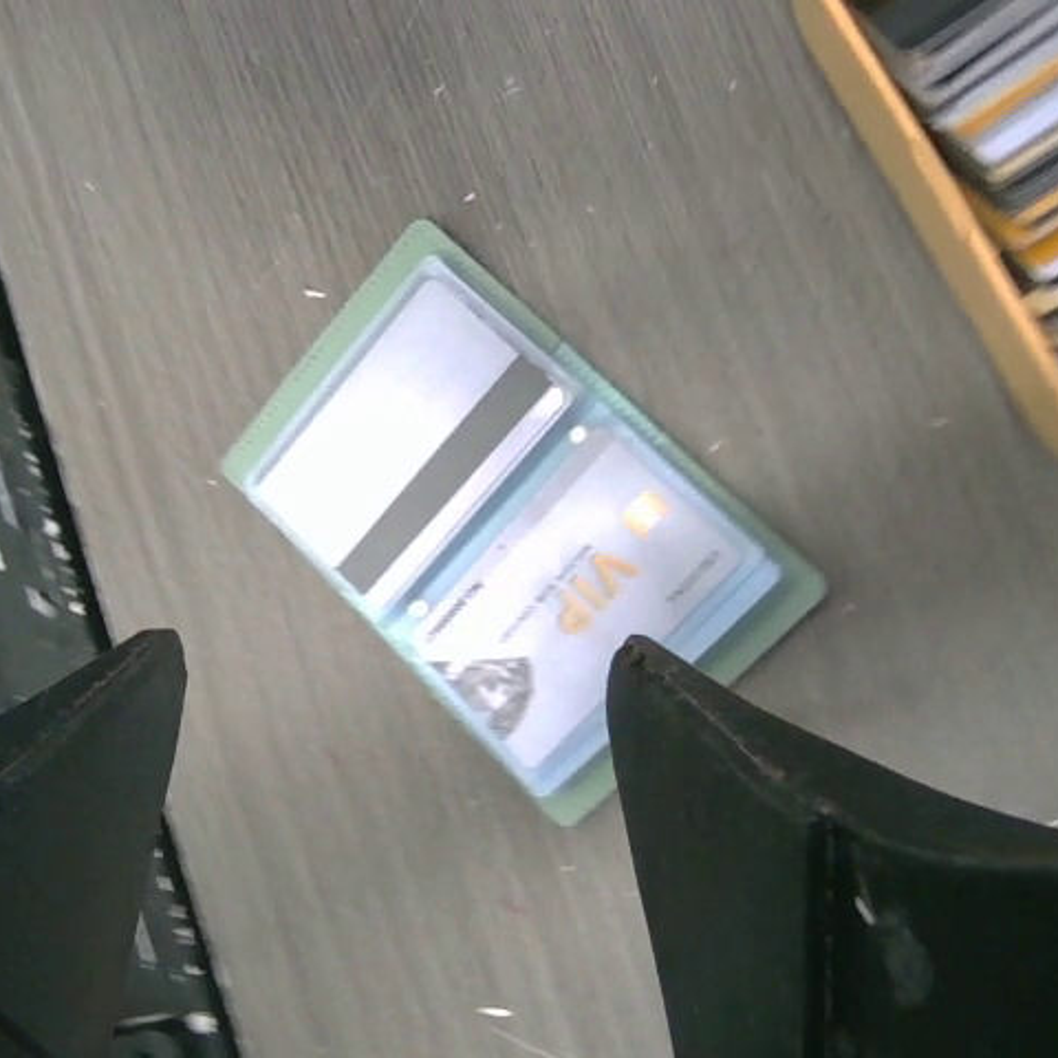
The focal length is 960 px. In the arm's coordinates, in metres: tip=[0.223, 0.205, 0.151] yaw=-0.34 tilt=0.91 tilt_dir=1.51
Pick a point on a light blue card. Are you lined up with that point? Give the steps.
Light blue card: at (598, 578)
Spot straight below the gripper: (549, 599)
Offset right in the picture ≈ 0.013 m
Offset up in the picture ≈ 0.007 m
Picture right, in the arm's axes = (cos(yaw), sin(yaw)) = (cos(-0.34), sin(-0.34)) = (0.943, -0.333)
Picture up, in the arm's axes = (-sin(yaw), cos(yaw)) = (0.333, 0.943)
Move = offset right × picture right + offset up × picture up = 0.013 × (0.943, -0.333) + 0.007 × (0.333, 0.943) = (0.015, 0.002) m
New position = tip + move = (0.223, 0.205) + (0.015, 0.002) = (0.238, 0.207) m
Distance to move = √(0.015² + 0.002²) = 0.015 m
Lined up (within 0.02 m)? 0.015 < 0.02, so yes
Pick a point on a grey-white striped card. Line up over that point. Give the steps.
Grey-white striped card: at (411, 441)
Spot straight below the gripper: (549, 599)
Offset right in the picture ≈ -0.041 m
Offset up in the picture ≈ 0.046 m
Picture right, in the arm's axes = (cos(yaw), sin(yaw)) = (cos(-0.34), sin(-0.34)) = (0.943, -0.333)
Picture up, in the arm's axes = (-sin(yaw), cos(yaw)) = (0.333, 0.943)
Move = offset right × picture right + offset up × picture up = -0.041 × (0.943, -0.333) + 0.046 × (0.333, 0.943) = (-0.023, 0.057) m
New position = tip + move = (0.223, 0.205) + (-0.023, 0.057) = (0.200, 0.262) m
Distance to move = √((-0.023)² + 0.057²) = 0.061 m
Already lined up (within 0.02 m)? 0.061 ≥ 0.02, so no
